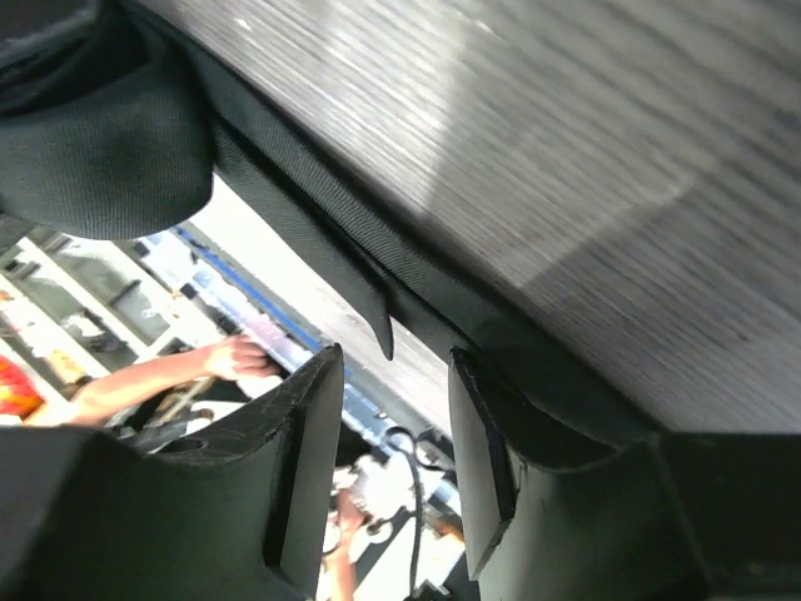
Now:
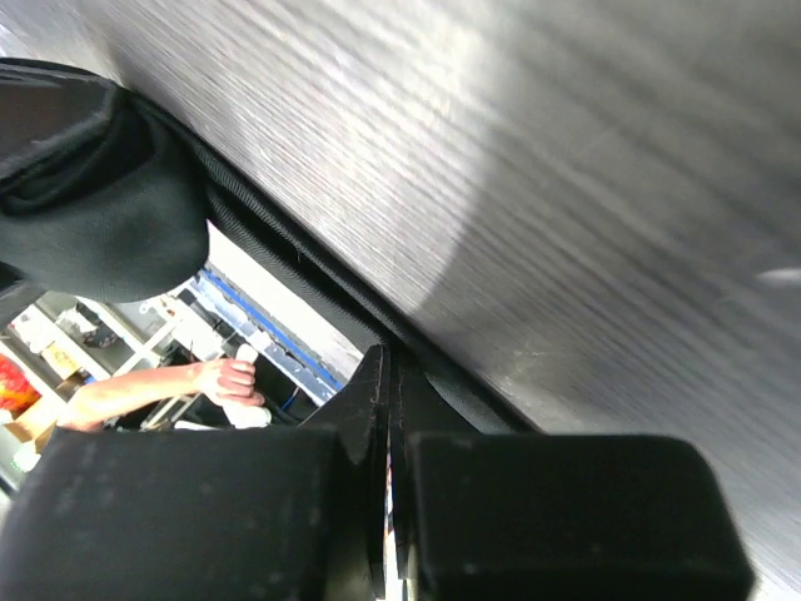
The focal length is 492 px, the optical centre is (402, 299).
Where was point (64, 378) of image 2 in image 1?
[71, 382]
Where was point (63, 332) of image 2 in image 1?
[69, 336]
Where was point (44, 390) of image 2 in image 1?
[49, 394]
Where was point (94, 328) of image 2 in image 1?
[101, 333]
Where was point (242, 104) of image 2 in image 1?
out of view
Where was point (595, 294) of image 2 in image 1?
[657, 82]
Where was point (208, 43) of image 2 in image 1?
out of view
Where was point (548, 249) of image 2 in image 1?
[597, 21]
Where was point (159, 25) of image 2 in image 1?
out of view
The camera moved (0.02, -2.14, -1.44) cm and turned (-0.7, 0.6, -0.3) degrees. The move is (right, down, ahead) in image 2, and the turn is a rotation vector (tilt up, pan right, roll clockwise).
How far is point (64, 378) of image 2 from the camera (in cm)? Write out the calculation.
Match in image 1: (71, 382)
Lens distortion: small
Corrected for the turn = (71, 382) rotated by (0.7, -0.6, 0.3) degrees = (64, 375)
Shift in y = 375 - 378 = -3 px, too small to triangulate
Depth by eye ≈ 337.0 cm
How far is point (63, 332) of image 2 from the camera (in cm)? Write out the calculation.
Match in image 1: (69, 336)
Lens distortion: small
Corrected for the turn = (69, 336) rotated by (0.7, -0.6, 0.3) degrees = (62, 328)
Shift in y = 328 - 332 = -4 px, too small to triangulate
Depth by eye ≈ 317.6 cm
